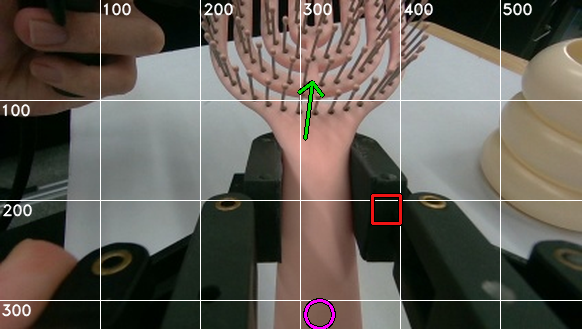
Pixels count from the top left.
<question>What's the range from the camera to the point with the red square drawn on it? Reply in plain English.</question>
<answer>From where the picture was taken, the point with the red square drawn on it is about 8.1 cm away.</answer>
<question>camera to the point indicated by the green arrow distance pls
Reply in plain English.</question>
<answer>Along the camera's viewing axis, the point indicated by the green arrow is 9.8 cm out.</answer>
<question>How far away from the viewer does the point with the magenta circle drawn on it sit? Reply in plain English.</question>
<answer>The camera is separated from the point with the magenta circle drawn on it by 9.2 cm.</answer>
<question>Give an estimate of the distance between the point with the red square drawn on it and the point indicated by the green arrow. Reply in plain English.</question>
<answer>distance from the point with the red square drawn on it to the point indicated by the green arrow is roughly 4.6 cm</answer>
